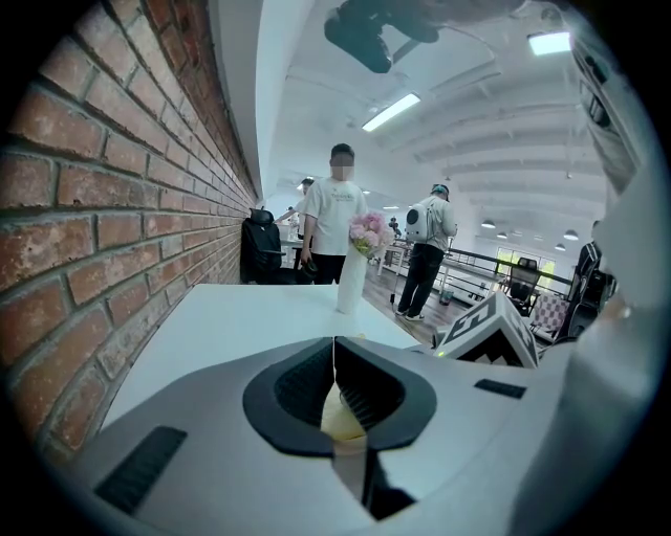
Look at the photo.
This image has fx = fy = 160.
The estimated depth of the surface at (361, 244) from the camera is 39 cm.
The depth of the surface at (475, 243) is 425 cm.
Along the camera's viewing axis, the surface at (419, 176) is 365 cm out.
